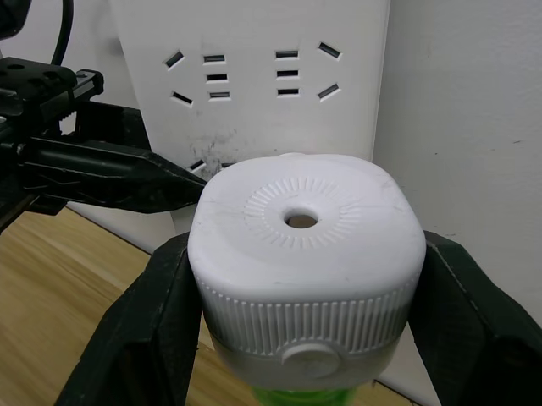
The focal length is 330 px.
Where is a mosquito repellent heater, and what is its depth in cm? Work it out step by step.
Location: (304, 258)
Edge pixels: (195, 279), (418, 279)
Size in the image = 418 - 195 = 223 px
True size ≈ 4.9 cm
Distance from the camera = focal length × true size / size in the image = 330 × 4.9 / 223 = 7.3 cm
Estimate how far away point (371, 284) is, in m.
0.066
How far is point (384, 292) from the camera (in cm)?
6.7
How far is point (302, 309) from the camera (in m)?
0.066
